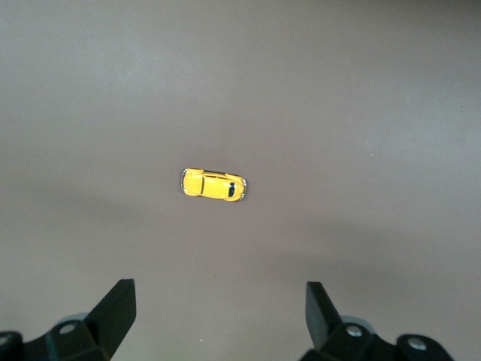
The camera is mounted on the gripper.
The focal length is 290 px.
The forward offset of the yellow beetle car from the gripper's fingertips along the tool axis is 34cm.
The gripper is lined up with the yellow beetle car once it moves 6cm to the left and 2cm up.
